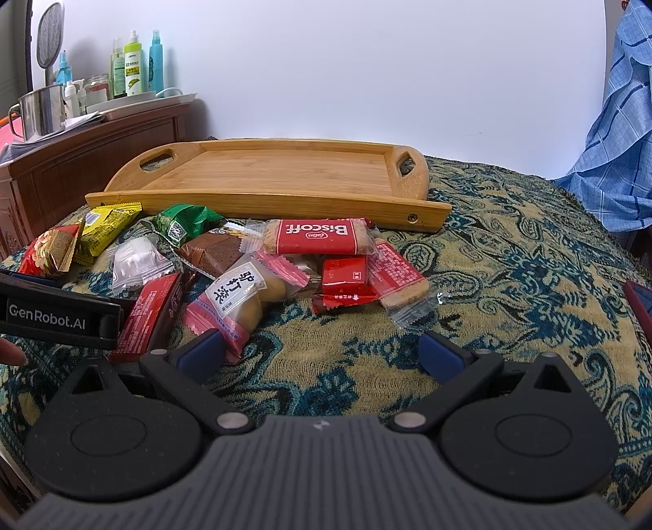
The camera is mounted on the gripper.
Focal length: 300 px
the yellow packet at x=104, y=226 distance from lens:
0.232 metres
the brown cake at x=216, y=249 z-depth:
0.194 metres
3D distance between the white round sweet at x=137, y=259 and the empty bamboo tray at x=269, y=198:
0.116 metres
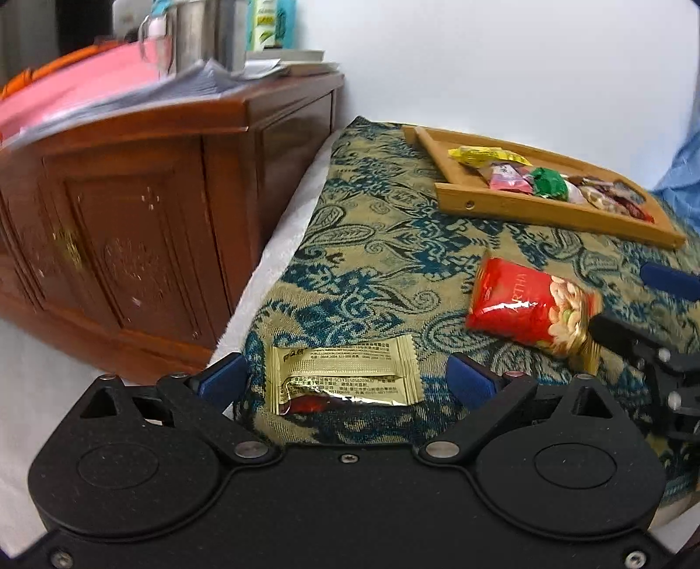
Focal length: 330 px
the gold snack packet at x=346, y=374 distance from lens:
0.145 metres
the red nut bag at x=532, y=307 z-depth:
0.153 metres
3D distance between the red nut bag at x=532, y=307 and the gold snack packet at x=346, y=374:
0.103 metres
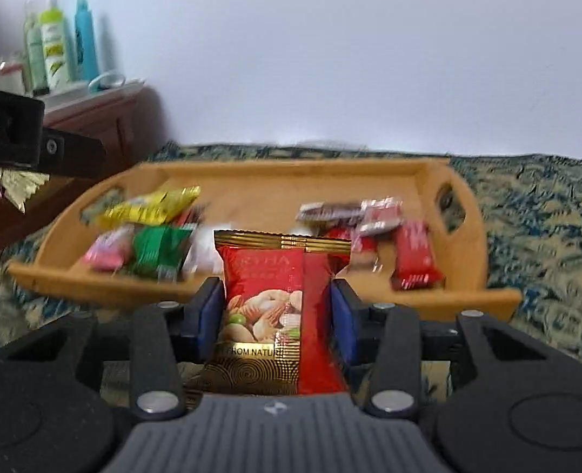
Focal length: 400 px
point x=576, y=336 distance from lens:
0.207 metres
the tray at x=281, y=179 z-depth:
0.458 metres
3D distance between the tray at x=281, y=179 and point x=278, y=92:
0.267 metres
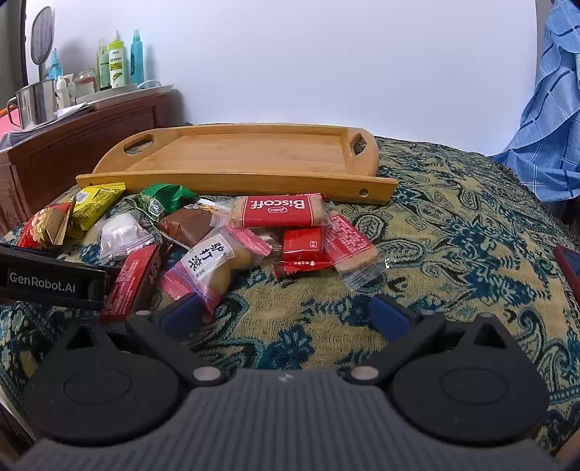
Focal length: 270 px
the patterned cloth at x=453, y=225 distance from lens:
0.223 metres
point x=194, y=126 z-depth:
0.471 metres
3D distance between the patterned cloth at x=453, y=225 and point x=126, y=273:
0.275 metres
